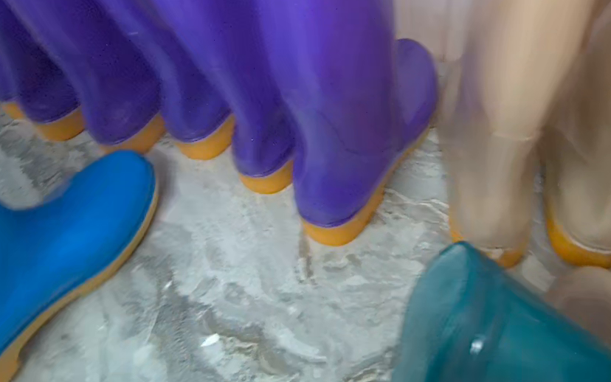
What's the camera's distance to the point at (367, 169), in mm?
376 millimeters
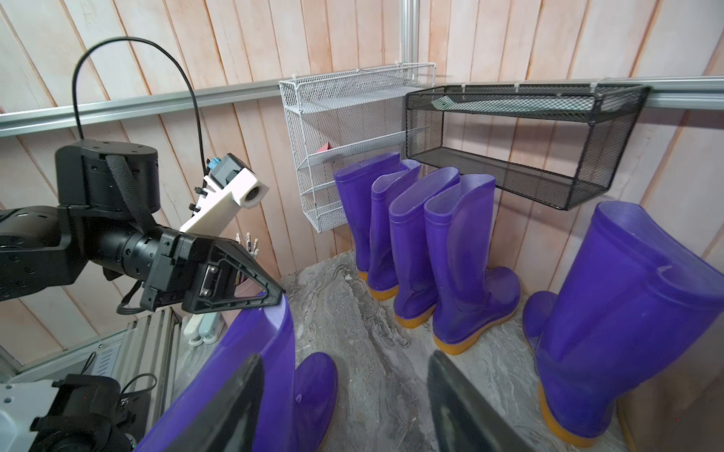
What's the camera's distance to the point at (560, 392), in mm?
320 millimeters
